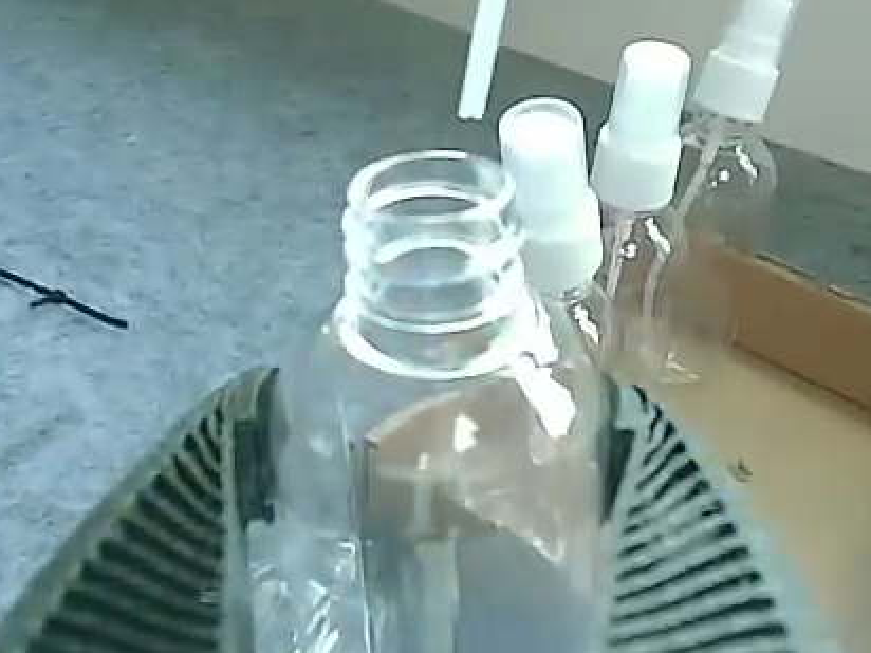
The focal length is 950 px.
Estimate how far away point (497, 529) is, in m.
0.106
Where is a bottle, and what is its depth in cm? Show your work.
Position in the image: (440, 411)
Edges: (275, 439), (597, 436)
Span in pixels = sqrt((597 - 275)^2 + (439 - 436)^2) = 322 px
Physical span: about 3.7 cm
Depth = focal length * physical span / span in pixels = 950 * 3.7 / 322 = 10.9 cm
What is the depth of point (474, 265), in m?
0.098
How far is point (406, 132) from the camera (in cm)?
48.4
